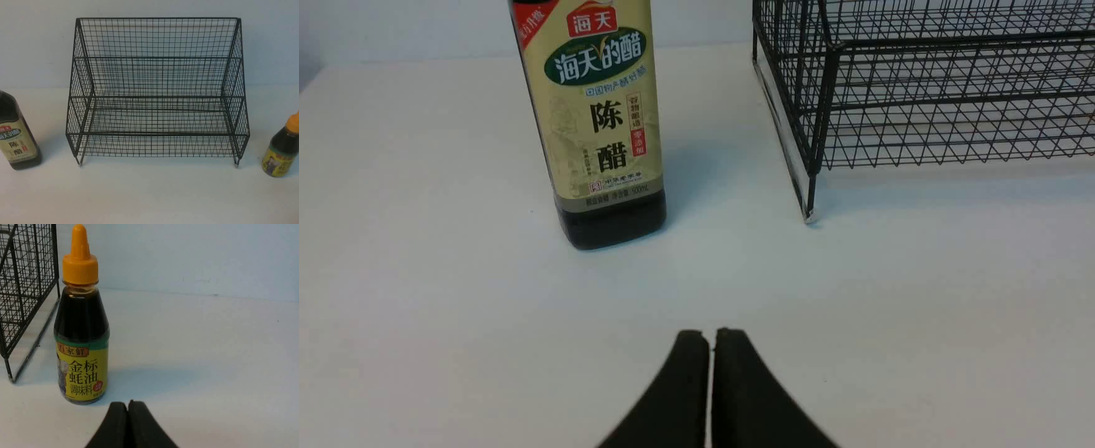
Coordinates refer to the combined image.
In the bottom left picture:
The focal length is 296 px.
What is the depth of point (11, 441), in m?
0.325
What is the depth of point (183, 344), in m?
0.469
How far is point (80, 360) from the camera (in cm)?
31.8
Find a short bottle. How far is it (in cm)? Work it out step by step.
Position in the image: (82, 331)
Edges: (56, 314), (106, 314)
Size in the image = 106 − 56 = 50 px
Physical size ≈ 5.0 cm
Distance = focal length × physical size ÷ size in the image = 296 × 5.0 ÷ 50 = 29.6 cm
